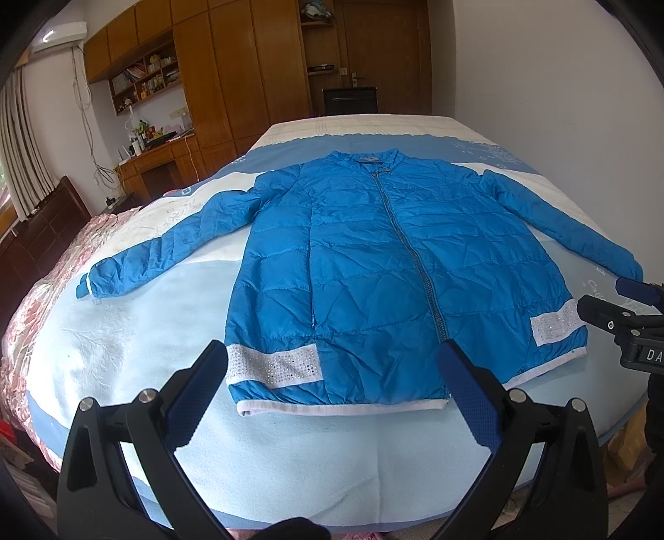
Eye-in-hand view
camera-to-blue quilted puffer jacket at (385, 266) distance: 279 mm.
est. distance the bed at (137, 344) to the blue quilted puffer jacket at (385, 266): 346 mm.
camera-to-spot at pixel (424, 219) distance: 335 mm.
depth at the bed at (137, 344): 262 mm.
the spot at pixel (262, 212) depth value: 374 mm.
shallower of the spot at pixel (494, 200) and the spot at pixel (202, 106): The spot at pixel (494, 200).
